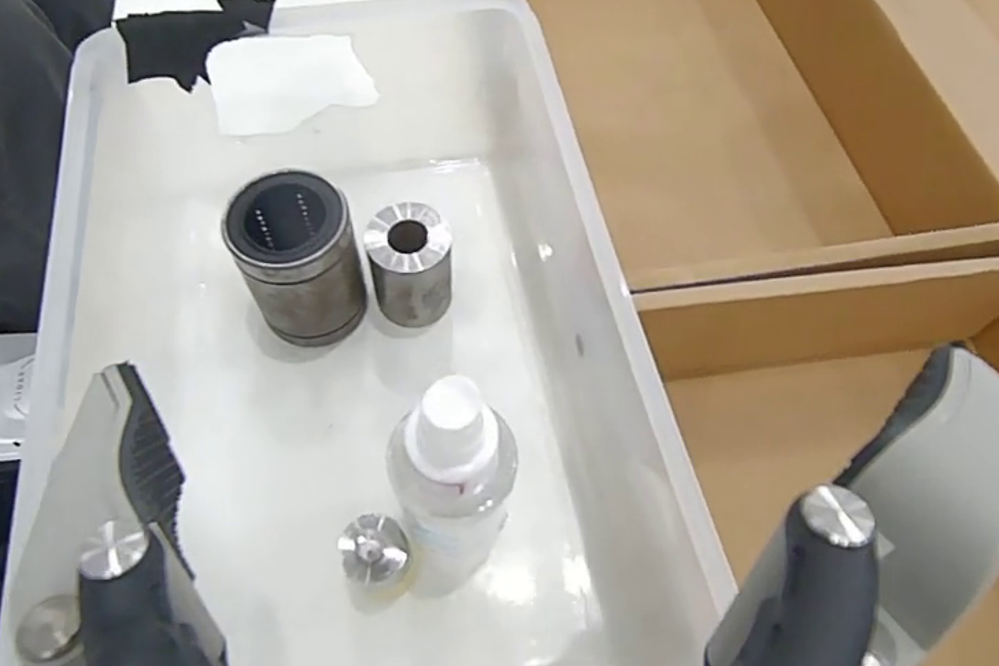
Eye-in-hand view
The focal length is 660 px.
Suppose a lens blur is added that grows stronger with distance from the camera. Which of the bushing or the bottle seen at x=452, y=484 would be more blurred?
the bushing
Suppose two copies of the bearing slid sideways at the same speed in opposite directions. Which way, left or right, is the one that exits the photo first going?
left
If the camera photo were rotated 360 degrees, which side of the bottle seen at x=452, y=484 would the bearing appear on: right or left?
left
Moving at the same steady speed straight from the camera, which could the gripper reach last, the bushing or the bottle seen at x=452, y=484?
the bushing
